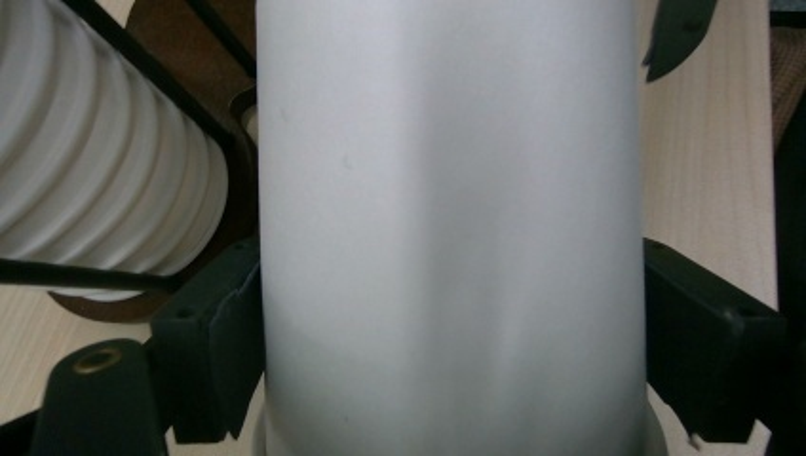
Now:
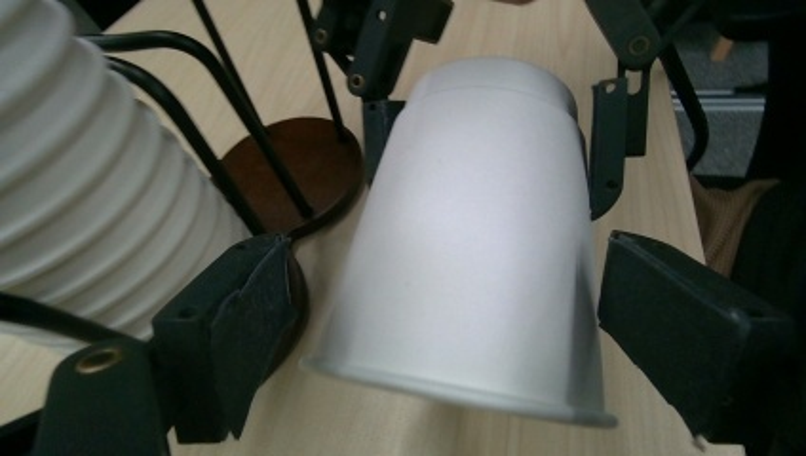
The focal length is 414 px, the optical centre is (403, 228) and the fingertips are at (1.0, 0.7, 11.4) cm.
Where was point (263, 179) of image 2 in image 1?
[194, 26]
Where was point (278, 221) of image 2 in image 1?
[218, 83]
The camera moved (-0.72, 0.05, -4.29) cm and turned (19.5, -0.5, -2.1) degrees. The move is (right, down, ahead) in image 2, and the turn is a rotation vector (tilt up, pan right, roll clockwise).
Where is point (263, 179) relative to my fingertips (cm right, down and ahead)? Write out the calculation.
Match in image 1: (194, 26)
Lens distortion: small
Corrected for the turn = (194, 26) rotated by (-19.5, 0.5, 2.1) degrees = (223, 175)
Shift in x = 223 − 263 = -40 px
Pixels from centre = 223 − 403 = -180 px
Depth = (focal length × move right − pixels from centre × move ahead) ÷ shift = (414 × (-0.72) − (-180) × (-4.29)) ÷ (-40) = (-298.08 − 772.2) ÷ (-40) = -1070.28 ÷ (-40) = 26.8 cm
Right of the camera = (x − centre x) × depth ÷ focal length = (263 − 403) × 26.8 ÷ 414 = -9.1 cm
Down from the camera = (y − centre y) × depth ÷ focal length = (179 − 228) × 26.8 ÷ 414 = -3.2 cm
Offset = (right, down, depth) − fingertips = (-9.1, -3.2, 26.8) − (1.0, 0.7, 11.4) = (-10.1, -3.9, 15.4) cm
Would the fingertips close on that exact spot? no
